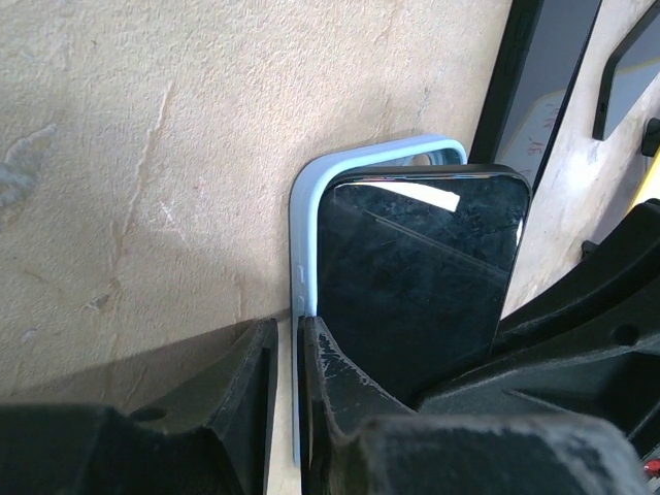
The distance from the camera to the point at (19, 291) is 3.5 in.
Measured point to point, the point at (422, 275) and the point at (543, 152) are 5.6 in apart.
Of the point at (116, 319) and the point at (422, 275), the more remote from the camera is the point at (422, 275).
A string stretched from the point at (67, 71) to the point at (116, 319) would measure 2.3 in.
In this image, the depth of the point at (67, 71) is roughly 3.2 in.
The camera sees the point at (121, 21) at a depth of 3.4 in.
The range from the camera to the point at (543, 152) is 9.9 in.
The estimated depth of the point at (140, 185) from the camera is 4.0 in.
